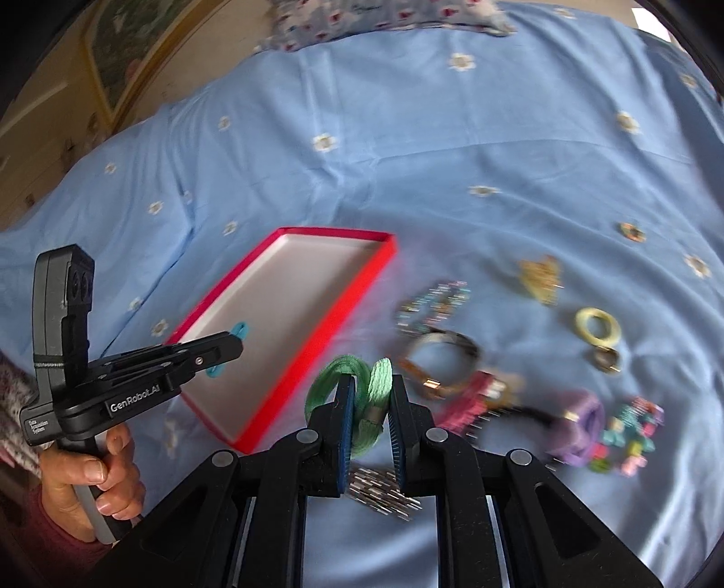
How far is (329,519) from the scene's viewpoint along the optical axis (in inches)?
5.53

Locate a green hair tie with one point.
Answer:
[337,374]

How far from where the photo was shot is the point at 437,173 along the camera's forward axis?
0.421 m

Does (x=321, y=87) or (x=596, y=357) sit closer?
(x=596, y=357)

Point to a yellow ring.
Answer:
(597,322)

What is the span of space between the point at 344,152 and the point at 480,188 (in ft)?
0.897

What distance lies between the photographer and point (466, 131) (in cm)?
39.3

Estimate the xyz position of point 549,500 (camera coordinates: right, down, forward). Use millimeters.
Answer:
(44, 47, 45)

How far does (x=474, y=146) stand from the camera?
1.283 ft

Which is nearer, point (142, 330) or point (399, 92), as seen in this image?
point (399, 92)

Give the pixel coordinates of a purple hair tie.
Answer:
[582, 428]

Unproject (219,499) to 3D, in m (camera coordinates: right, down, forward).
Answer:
(-0.034, 0.043, 0.046)

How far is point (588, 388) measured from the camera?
0.475ft

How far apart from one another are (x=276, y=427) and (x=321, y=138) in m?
0.516

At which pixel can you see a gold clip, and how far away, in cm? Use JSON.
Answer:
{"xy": [541, 277], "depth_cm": 20.3}

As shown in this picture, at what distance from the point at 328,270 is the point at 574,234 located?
300 millimetres

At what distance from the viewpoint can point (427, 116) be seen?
41.2 centimetres

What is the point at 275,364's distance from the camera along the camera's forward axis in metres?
0.263

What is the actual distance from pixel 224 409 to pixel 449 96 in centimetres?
58.9

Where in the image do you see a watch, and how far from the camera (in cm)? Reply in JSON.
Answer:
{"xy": [442, 362], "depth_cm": 21.1}

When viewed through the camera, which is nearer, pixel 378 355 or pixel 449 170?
pixel 378 355

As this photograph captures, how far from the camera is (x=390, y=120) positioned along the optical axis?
43.9 centimetres

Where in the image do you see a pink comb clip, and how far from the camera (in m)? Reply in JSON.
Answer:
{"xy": [479, 403], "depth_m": 0.170}
